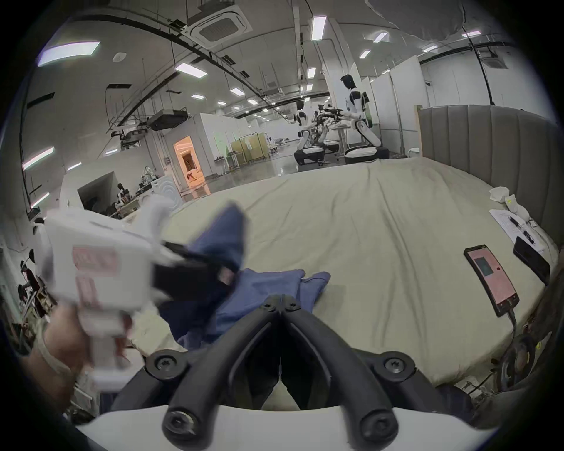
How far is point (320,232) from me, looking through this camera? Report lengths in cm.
Looks like 41 cm.
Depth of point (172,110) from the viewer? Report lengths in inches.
183 in or so.
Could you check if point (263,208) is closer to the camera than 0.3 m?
no
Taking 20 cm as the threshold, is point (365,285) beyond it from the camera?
yes
